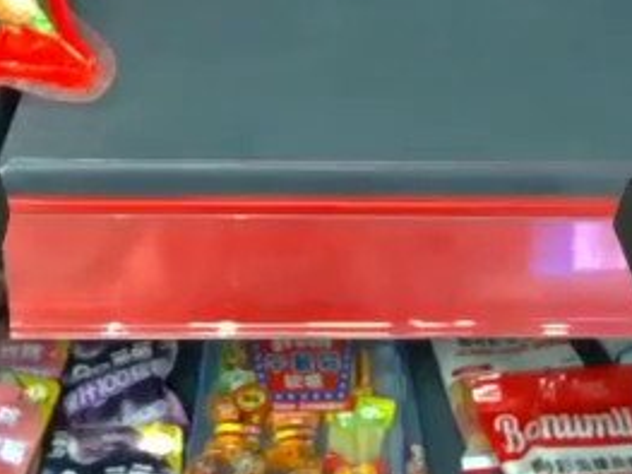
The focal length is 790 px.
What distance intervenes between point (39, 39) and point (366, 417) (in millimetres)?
393

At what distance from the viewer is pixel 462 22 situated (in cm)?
27.4

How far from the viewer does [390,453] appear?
546 mm

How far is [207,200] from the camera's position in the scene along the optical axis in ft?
0.68

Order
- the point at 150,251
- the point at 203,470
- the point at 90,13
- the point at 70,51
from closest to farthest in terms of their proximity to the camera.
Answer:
the point at 150,251 < the point at 70,51 < the point at 90,13 < the point at 203,470

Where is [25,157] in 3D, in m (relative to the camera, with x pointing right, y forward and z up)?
(-0.080, 0.213, 0.022)

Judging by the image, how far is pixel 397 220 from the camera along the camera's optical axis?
0.21 m

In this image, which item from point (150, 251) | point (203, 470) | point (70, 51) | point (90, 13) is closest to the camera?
point (150, 251)

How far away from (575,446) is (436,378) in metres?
0.11

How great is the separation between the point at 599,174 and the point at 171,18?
0.482 feet

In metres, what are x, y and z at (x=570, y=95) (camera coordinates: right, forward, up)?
(0.076, 0.244, 0.042)

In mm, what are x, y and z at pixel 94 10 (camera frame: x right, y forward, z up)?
(-77, 270, 78)

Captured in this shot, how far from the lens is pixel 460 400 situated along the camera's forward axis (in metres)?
0.59

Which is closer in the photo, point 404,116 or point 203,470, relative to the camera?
point 404,116

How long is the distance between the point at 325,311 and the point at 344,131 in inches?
2.01

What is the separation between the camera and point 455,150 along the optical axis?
0.22m

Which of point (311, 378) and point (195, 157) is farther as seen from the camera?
point (311, 378)

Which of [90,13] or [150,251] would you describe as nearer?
[150,251]

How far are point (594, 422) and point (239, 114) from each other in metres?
0.43

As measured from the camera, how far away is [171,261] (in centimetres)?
21.2

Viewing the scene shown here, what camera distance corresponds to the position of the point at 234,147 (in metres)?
0.22

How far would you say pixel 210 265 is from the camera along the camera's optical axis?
0.21m

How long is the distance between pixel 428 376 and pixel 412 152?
17.06 inches
